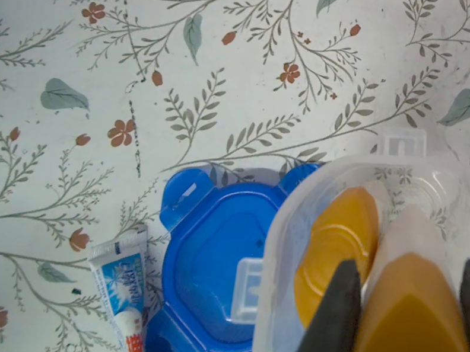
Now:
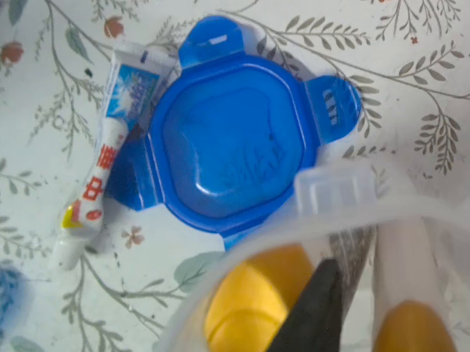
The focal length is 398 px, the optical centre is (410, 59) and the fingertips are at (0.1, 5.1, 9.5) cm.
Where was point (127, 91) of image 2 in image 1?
[120, 283]
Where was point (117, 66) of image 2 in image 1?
[99, 270]
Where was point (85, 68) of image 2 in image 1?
[72, 289]
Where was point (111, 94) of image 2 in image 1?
[107, 295]
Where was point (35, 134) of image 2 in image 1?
out of view
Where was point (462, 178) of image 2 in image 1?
[424, 177]
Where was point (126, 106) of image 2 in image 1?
[126, 296]
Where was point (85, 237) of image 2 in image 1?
out of view
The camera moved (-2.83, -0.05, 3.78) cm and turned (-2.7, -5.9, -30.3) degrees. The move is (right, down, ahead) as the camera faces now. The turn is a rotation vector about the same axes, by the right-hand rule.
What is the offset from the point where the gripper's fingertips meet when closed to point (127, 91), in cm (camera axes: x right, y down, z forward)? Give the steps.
Same point in image 1: (120, 283)
Lens distortion: small
Without the rotation = (120, 283) rotated by (2.7, 5.9, 30.3) degrees = (121, 95)
Parallax in x = 121 − 127 = -6 px, too small to triangulate
Depth ≈ 20.0 cm
Right of the camera = (x − centre x) × depth / focal length = (127 − 410) × 20.0 / 398 = -14.2 cm
Down from the camera = (y − centre y) × depth / focal length = (91 − 59) × 20.0 / 398 = 1.6 cm
Offset = (right, down, depth) − fingertips = (-14.2, 1.6, 20.0) − (0.1, 5.1, 9.5) = (-14.3, -3.5, 10.5) cm
If I closed now, would that point be between the fingertips? no
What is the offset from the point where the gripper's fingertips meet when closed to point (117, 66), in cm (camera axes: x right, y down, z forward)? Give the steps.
Same point in image 1: (99, 270)
Lens distortion: small
Without the rotation = (99, 270) rotated by (2.7, 5.9, 30.3) degrees = (111, 75)
Parallax in y = 75 − 66 = 9 px, too small to triangulate
Depth ≈ 19.9 cm
Right of the camera = (x − centre x) × depth / focal length = (117 − 410) × 19.9 / 398 = -14.7 cm
Down from the camera = (y − centre y) × depth / focal length = (66 − 59) × 19.9 / 398 = 0.3 cm
Offset = (right, down, depth) − fingertips = (-14.7, 0.3, 19.9) − (0.1, 5.1, 9.5) = (-14.8, -4.8, 10.4) cm
If I closed now, would that point be between the fingertips? no
